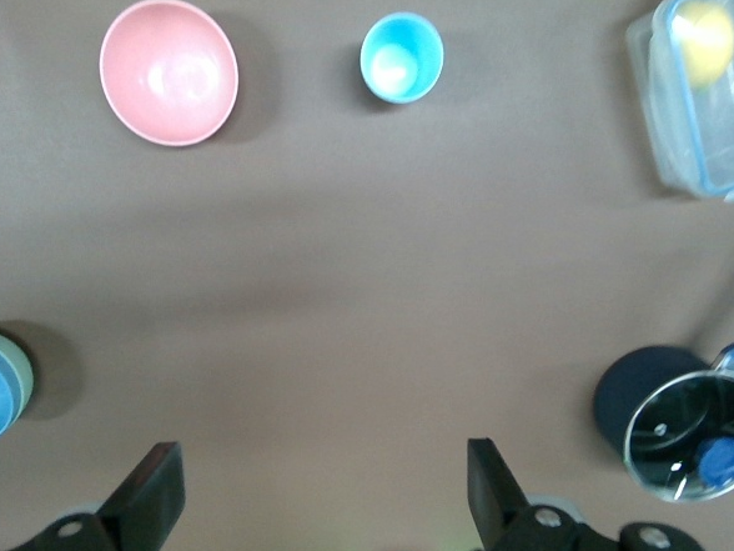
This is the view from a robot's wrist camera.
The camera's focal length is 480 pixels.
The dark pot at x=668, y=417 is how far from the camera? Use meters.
0.586 meters
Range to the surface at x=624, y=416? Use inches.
22.1 inches
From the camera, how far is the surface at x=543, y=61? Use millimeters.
521 millimeters
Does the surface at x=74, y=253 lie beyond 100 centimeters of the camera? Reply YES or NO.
NO
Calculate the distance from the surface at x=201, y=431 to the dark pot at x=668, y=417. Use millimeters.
584 millimeters
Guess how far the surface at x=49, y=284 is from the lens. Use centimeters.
57.2 centimeters
